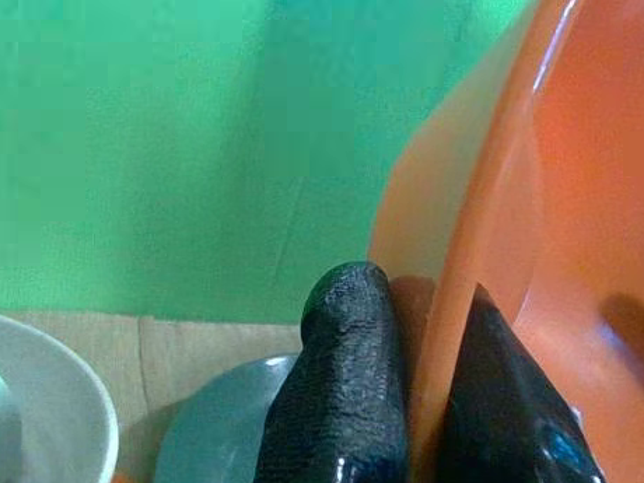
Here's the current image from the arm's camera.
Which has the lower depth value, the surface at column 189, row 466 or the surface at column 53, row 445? The surface at column 53, row 445
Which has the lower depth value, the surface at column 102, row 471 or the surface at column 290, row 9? The surface at column 102, row 471
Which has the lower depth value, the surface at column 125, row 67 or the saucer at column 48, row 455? The saucer at column 48, row 455
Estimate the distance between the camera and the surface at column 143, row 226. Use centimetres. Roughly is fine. 38 cm
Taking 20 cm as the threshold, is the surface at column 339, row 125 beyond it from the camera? Yep
